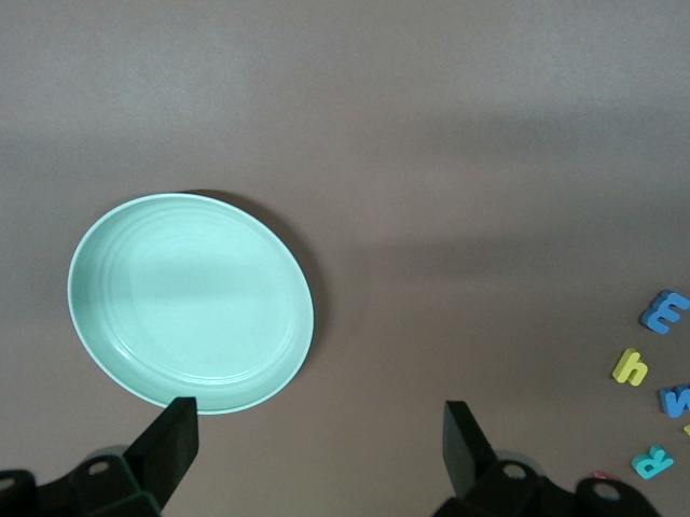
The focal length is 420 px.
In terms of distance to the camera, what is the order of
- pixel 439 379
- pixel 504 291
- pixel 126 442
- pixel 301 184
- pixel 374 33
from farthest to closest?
pixel 126 442 → pixel 439 379 → pixel 504 291 → pixel 301 184 → pixel 374 33

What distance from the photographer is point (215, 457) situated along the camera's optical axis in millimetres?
427

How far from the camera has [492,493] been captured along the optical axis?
0.317 ft

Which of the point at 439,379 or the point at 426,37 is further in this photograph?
the point at 439,379

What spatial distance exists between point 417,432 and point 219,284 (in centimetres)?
24.1

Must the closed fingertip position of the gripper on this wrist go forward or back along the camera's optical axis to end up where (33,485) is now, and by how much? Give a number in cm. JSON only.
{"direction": "back", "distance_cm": 6.2}

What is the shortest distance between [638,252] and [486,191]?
14.4cm

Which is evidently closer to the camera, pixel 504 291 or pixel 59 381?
pixel 504 291

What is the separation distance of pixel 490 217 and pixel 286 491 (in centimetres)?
35.1

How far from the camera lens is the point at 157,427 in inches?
4.98

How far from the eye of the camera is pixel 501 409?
1.328 ft

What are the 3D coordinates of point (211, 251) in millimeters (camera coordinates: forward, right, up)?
(345, -113, 10)

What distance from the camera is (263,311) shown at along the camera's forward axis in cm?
36.3

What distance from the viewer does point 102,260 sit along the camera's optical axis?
13.46 inches

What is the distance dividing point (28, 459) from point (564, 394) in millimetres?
543

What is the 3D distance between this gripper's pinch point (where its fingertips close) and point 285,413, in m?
0.26

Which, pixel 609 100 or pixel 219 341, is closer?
pixel 609 100

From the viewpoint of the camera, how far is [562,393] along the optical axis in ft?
1.31

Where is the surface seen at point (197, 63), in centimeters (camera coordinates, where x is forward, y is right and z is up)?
(30.0, -10.9, 14.5)

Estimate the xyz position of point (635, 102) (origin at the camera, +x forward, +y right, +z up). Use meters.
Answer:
(0.308, 0.214, 0.119)

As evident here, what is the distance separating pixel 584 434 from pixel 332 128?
384 mm

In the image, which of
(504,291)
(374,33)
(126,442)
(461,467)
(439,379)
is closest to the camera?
(461,467)

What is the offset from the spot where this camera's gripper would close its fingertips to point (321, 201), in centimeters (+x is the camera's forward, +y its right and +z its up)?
(17.0, -1.1, 11.1)

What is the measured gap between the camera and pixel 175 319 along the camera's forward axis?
1.206 ft

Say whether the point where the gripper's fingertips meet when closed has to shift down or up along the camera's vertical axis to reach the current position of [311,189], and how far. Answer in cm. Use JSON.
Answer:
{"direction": "up", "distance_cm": 12.1}

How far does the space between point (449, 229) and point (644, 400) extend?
26.7cm

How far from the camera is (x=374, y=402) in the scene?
15.80 inches
